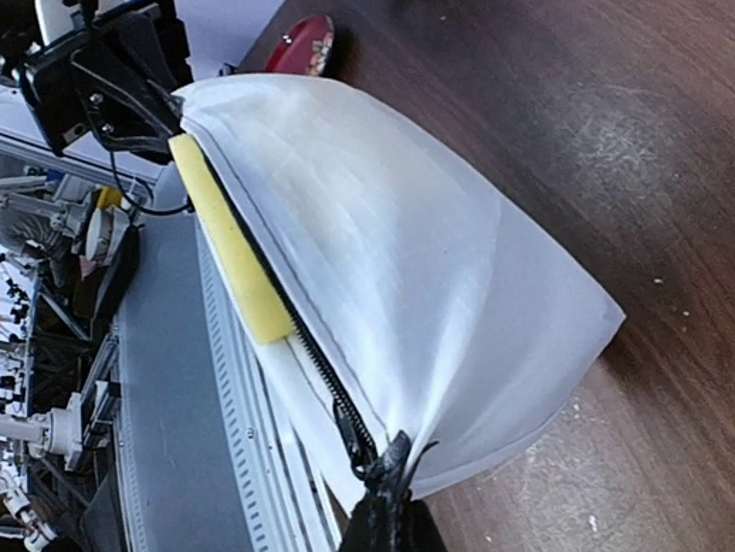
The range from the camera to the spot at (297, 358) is 12.6 cm.
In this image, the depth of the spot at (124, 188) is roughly 86.1 cm.
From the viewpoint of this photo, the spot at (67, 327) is 335.0 cm away.
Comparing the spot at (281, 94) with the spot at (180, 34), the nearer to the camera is the spot at (281, 94).
